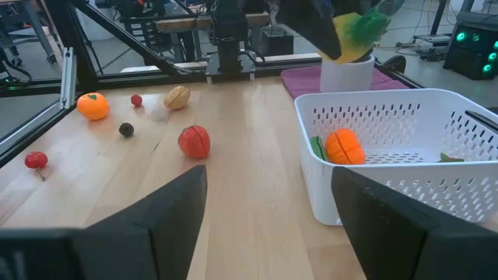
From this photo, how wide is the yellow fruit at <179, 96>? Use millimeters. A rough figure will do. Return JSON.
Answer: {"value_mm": 39}
